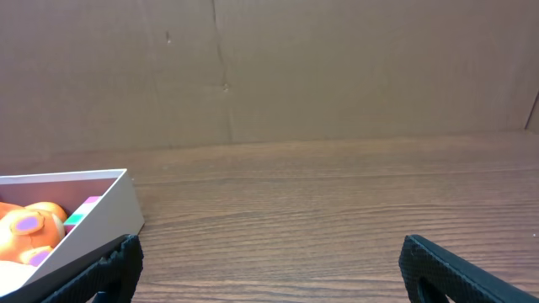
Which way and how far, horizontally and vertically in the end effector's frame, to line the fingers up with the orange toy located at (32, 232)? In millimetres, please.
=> 248 mm to the left and 126 mm down
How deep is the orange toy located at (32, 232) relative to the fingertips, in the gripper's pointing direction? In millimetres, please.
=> 149 mm
